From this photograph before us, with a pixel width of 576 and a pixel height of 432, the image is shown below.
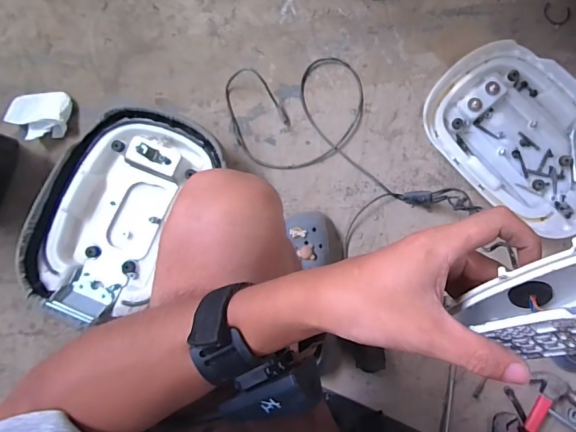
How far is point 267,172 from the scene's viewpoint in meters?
0.761

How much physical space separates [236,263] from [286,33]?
1.982 ft

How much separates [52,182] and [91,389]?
20.46 inches

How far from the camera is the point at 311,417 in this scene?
412mm

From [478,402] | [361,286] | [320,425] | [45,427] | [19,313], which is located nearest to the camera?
[361,286]

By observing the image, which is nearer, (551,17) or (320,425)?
(320,425)

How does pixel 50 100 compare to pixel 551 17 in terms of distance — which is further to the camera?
pixel 50 100

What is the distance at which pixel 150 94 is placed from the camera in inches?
31.70

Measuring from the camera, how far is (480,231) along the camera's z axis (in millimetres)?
214

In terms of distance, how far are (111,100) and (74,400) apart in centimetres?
65.7

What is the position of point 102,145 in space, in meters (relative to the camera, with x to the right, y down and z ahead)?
(-0.300, -0.121, 0.731)

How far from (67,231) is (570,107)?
34.97 inches

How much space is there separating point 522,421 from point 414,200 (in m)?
0.408

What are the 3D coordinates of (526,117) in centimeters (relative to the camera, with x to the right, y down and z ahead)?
(44.0, -18.3, 66.4)

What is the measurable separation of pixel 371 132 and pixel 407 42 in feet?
0.627

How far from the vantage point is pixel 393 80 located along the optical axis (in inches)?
28.70

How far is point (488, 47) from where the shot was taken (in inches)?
26.54

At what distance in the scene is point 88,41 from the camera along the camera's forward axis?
32.72 inches

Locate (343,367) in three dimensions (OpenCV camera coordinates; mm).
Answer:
(103, 260, 699)

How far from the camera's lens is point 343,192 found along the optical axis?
0.730 meters

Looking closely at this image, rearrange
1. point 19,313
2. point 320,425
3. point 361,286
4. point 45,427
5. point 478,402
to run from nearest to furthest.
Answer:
point 361,286 < point 45,427 < point 320,425 < point 478,402 < point 19,313

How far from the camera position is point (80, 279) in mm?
709

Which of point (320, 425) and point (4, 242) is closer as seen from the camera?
point (320, 425)
